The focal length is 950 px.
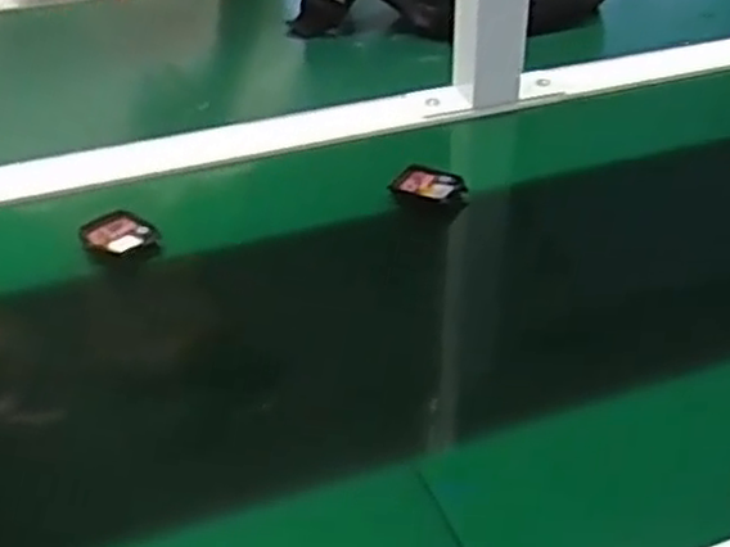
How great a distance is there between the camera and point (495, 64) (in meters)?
0.69

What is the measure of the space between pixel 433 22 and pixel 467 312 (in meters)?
0.25

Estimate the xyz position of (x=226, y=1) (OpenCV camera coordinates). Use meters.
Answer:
(-0.129, -0.256, 0.925)

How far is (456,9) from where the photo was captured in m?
0.69

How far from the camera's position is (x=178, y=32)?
91.4 cm

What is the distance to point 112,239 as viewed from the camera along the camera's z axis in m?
0.58

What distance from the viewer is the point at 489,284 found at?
2.710 ft

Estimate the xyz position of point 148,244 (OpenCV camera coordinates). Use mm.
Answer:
(-129, -17, 581)

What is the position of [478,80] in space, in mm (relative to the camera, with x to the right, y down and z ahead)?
(84, -140, 698)

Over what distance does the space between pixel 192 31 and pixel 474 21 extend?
0.34 m

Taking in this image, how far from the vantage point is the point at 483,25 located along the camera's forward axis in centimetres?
67.8

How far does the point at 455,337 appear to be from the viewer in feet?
2.81

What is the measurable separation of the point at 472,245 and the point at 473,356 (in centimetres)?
12.1

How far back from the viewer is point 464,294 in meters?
0.83

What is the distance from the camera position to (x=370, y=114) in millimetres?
695

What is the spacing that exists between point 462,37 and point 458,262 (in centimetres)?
19.7

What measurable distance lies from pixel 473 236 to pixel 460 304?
0.08 m
